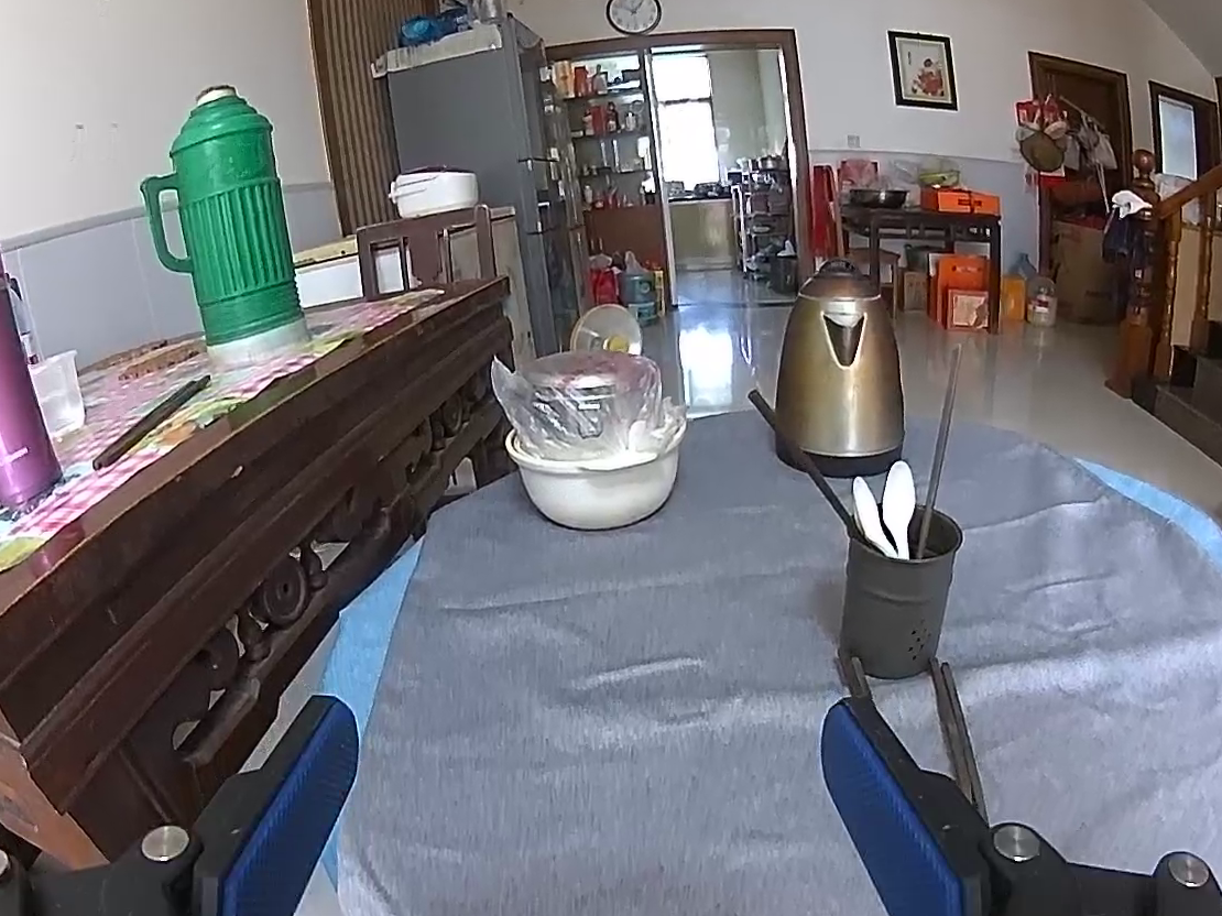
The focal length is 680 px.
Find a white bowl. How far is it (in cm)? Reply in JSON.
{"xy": [576, 495], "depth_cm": 63.0}
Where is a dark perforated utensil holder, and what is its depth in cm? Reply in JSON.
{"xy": [894, 600], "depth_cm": 39.6}
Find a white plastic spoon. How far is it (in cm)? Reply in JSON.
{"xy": [901, 486], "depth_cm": 42.3}
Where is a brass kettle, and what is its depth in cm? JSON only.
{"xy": [839, 381], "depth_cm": 65.7}
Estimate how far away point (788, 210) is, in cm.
435.3
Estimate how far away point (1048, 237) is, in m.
3.744
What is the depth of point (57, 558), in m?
0.288
